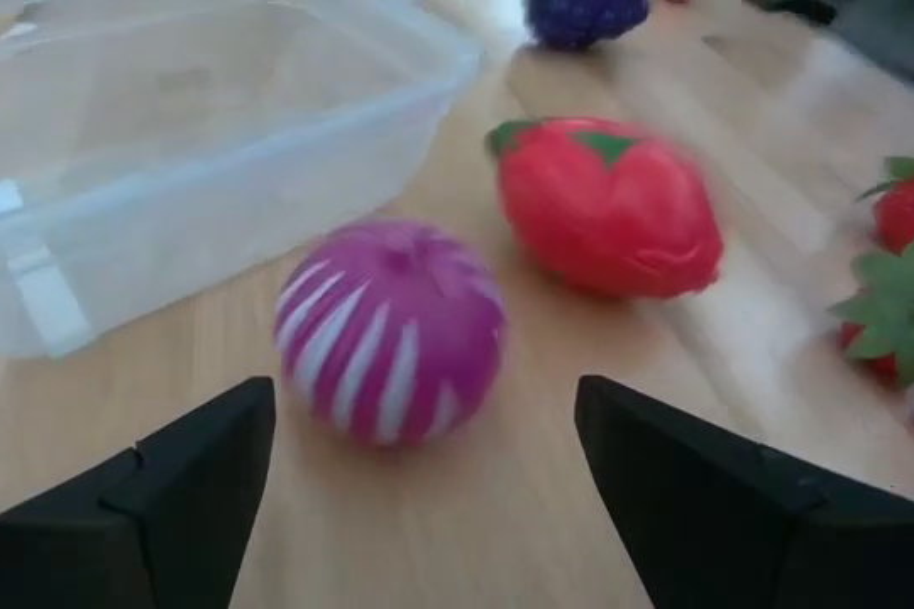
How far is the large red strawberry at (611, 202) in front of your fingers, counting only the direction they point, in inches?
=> 1.9 in more.
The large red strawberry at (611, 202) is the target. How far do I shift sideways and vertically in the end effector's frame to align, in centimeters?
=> It's 5.1 cm to the right and 3.3 cm up in the gripper's frame.
